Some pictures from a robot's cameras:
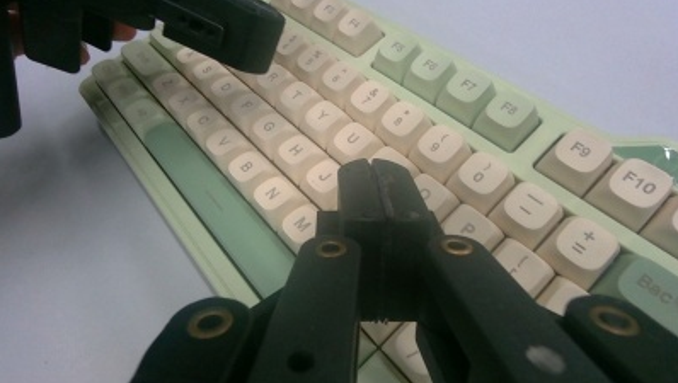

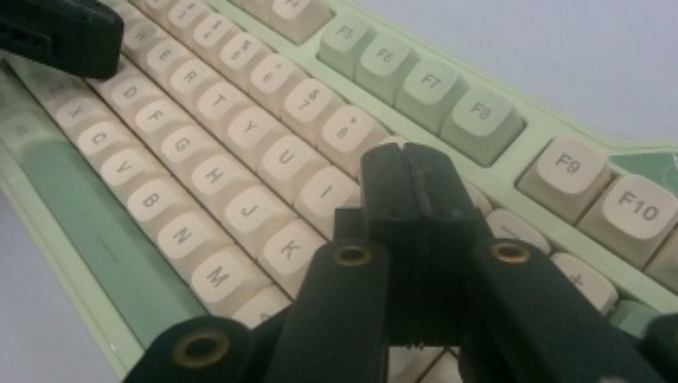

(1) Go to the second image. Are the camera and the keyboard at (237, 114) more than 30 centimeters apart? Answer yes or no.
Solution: no
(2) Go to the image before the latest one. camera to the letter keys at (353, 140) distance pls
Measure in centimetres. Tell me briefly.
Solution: Looks like 14.8 centimeters.
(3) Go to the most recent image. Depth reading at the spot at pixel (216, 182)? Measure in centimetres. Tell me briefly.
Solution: 14.6 centimeters, roughly.
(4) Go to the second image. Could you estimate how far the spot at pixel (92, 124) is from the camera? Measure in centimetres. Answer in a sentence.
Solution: It's 17.1 centimeters away.
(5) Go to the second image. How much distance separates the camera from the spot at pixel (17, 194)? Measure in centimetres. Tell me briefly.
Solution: 17.1 centimeters, roughly.
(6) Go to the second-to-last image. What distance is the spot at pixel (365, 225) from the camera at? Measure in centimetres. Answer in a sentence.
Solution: Its depth is about 7.9 centimeters.
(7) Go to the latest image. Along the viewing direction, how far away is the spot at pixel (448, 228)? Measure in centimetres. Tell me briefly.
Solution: 7.5 centimeters, roughly.
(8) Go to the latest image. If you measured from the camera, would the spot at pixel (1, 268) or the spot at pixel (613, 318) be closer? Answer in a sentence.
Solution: That would be the spot at pixel (613, 318).
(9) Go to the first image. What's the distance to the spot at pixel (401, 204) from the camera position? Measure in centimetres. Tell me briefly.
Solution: Maybe 8.3 centimeters.
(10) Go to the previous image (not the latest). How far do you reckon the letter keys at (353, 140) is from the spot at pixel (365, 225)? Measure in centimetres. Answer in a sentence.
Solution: It comes to 7.5 centimeters.
